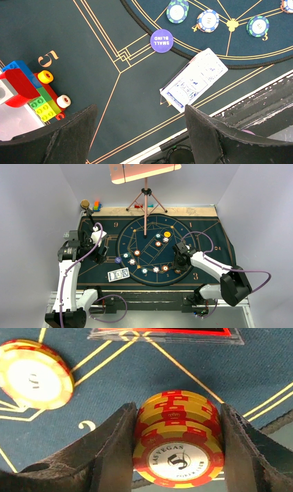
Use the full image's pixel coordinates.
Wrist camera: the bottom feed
| the orange chip located at (32, 374) grip opening | 1.7 inches |
| camera-to-orange chip located at (32, 374) distance | 6.0 inches |
